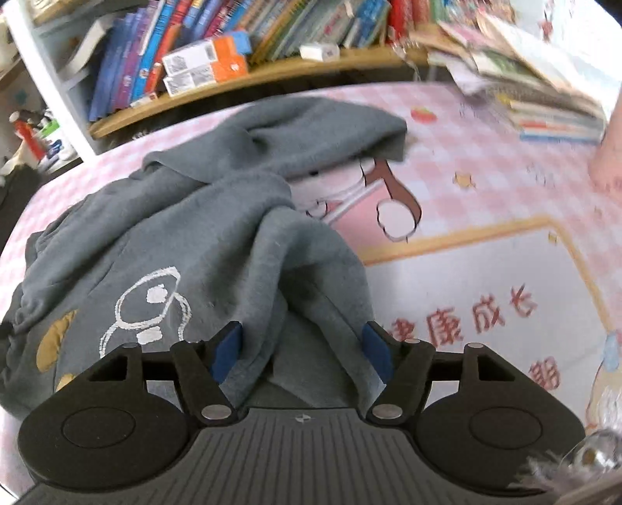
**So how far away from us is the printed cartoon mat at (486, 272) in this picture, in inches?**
about 7.8 inches

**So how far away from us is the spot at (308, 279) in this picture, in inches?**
about 6.5 inches

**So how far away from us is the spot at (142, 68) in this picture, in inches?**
about 15.6 inches

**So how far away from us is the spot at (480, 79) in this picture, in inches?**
about 11.2 inches

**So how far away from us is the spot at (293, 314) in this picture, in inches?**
about 6.5 inches

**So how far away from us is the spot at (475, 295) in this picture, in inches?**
about 7.5 inches

